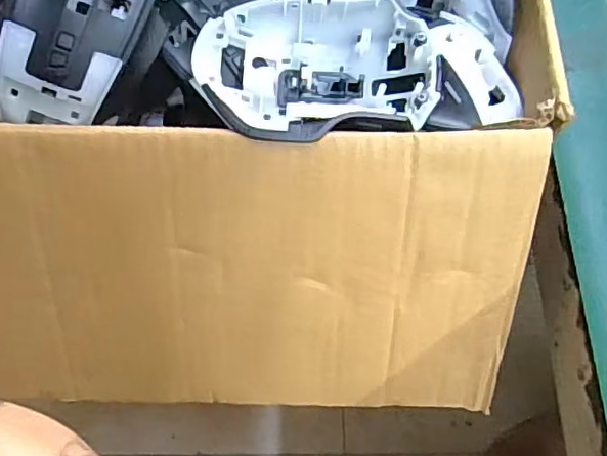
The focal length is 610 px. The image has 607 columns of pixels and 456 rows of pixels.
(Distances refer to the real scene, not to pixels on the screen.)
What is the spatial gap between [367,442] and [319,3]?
0.818 meters

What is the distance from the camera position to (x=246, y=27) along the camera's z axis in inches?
11.54

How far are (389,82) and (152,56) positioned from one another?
0.119 meters

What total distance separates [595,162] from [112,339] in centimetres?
27.9

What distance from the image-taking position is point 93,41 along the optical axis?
26.6 cm

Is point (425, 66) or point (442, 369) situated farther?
point (442, 369)

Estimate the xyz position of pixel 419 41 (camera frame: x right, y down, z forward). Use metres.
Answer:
(0.056, -0.090, 0.289)

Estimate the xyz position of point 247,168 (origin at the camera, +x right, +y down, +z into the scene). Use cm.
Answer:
(-2.6, -2.8, 28.0)

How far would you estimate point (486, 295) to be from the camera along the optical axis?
32.9 centimetres

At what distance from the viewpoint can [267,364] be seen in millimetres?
352

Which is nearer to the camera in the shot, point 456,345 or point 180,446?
point 456,345

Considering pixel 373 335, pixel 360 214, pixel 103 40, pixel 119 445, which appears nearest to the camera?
pixel 103 40

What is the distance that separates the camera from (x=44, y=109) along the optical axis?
0.929 ft

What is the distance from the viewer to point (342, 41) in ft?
1.002

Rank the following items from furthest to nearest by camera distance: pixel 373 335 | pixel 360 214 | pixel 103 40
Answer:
1. pixel 373 335
2. pixel 360 214
3. pixel 103 40

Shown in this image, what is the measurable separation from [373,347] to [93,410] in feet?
2.414

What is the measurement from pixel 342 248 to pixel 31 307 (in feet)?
0.556

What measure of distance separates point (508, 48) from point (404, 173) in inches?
4.40

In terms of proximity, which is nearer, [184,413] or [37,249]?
[37,249]

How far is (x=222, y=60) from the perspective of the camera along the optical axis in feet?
0.980

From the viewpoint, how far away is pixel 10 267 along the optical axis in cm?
31.3

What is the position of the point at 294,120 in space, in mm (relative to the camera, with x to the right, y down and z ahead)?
(-4, -50, 278)

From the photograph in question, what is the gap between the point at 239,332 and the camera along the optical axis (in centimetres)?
33.9
